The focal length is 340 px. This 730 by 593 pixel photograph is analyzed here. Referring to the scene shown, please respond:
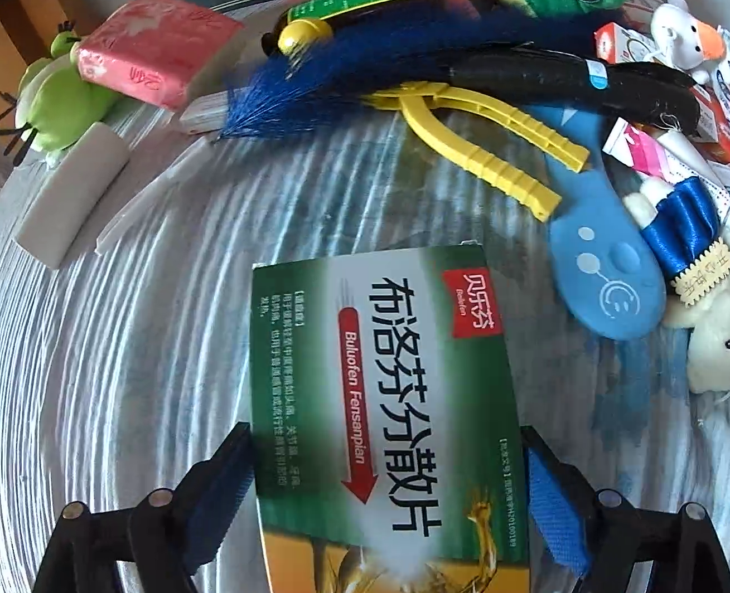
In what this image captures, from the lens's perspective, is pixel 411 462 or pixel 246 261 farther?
pixel 246 261

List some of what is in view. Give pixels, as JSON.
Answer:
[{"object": "striped table", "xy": [131, 348]}]

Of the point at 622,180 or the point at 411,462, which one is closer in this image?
the point at 411,462

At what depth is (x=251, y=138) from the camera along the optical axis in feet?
0.60

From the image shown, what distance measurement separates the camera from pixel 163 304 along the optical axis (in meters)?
0.15

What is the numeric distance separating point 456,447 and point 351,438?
3.0 cm

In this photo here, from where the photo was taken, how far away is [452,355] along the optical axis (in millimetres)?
100

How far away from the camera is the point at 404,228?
0.476ft

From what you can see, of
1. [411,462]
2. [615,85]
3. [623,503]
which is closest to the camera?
[623,503]

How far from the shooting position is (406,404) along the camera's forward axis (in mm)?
95

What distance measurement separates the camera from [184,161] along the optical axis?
174 mm

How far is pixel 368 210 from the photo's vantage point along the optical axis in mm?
151

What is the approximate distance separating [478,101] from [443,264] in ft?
0.36

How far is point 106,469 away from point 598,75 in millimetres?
334

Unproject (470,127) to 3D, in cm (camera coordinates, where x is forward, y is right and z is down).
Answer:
(16.5, 5.6, -9.4)

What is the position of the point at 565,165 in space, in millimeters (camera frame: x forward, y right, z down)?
(143, 99, -69)

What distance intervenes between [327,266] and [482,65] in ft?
0.49

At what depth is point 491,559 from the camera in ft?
0.23
